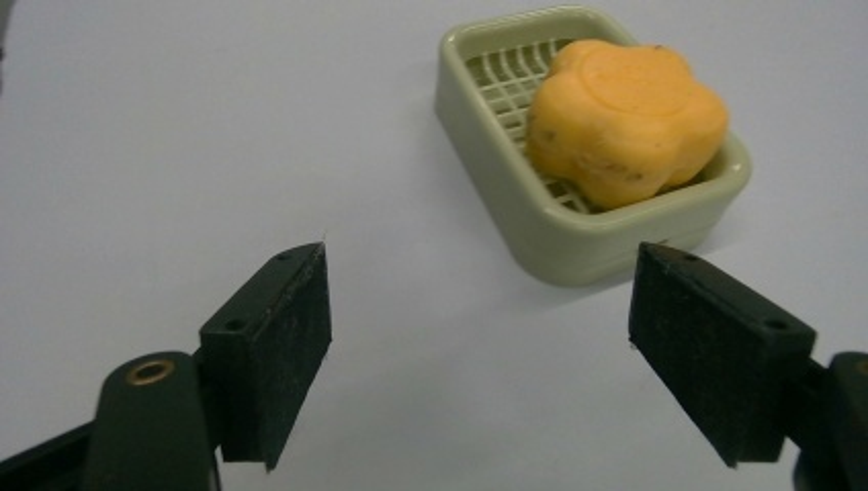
> How wide is the yellow flower-shaped soap bar from the gripper's point of view? Tell me briefly.
Looks like 6 centimetres.
> The yellow flower-shaped soap bar — depth? Tell me briefly.
14 centimetres, roughly.
> How far is the pale green soap dish from me, looking through this camera? Tell me briefly.
Around 14 centimetres.
